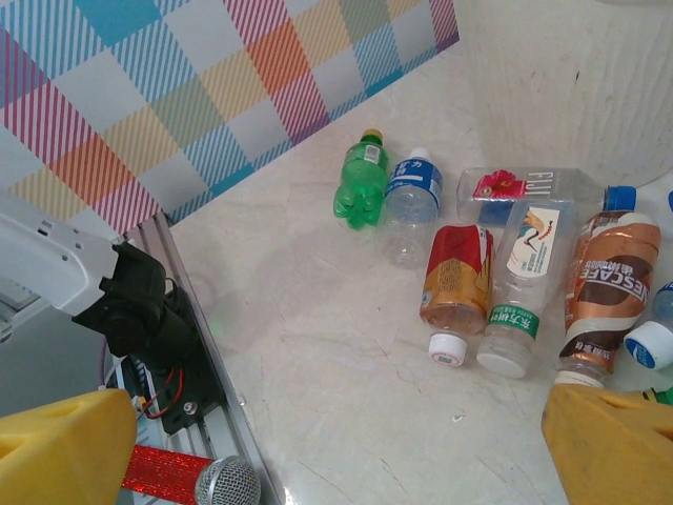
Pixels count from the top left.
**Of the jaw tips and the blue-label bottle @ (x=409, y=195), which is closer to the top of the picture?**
The blue-label bottle @ (x=409, y=195) is closer to the top edge than the jaw tips.

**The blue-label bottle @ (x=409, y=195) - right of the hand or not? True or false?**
true

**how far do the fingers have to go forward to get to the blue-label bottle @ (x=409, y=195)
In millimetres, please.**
That'd be 376 millimetres.

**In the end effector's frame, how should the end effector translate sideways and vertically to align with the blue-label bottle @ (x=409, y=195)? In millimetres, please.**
Move 84 millimetres right and 73 millimetres down.

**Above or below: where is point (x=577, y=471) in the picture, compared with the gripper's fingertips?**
Point (x=577, y=471) appears below the gripper's fingertips in the picture.

